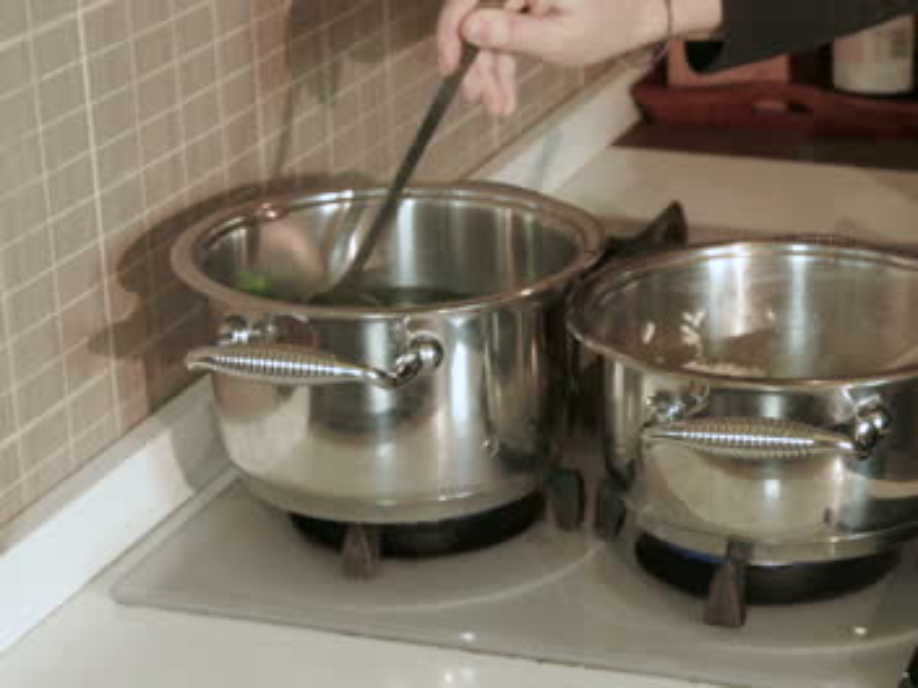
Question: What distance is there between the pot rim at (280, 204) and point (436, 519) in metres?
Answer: 0.24

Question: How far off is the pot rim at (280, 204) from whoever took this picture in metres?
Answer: 1.78

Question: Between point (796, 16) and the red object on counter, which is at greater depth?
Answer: red object on counter

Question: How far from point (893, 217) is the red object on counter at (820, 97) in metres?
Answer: 0.25

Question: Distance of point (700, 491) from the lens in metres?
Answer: 1.60

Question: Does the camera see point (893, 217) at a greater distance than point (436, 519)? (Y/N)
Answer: Y

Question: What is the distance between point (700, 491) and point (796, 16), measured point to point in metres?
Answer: 0.45

